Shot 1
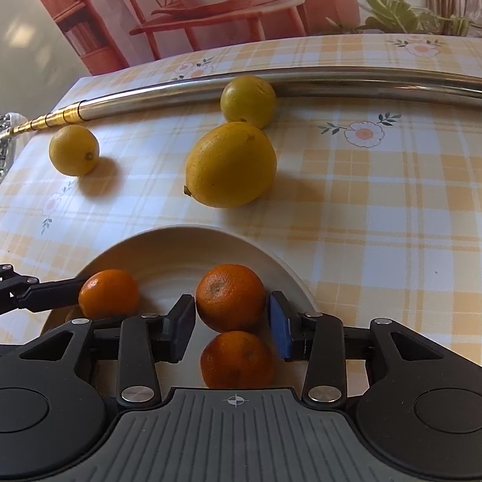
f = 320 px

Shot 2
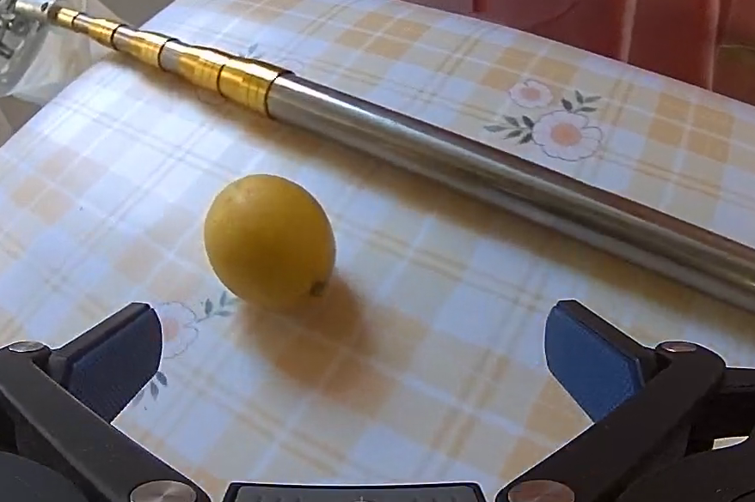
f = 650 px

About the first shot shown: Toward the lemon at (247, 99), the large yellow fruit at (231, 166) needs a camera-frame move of 13 millimeters right, 63 millimeters up and 45 millimeters forward.
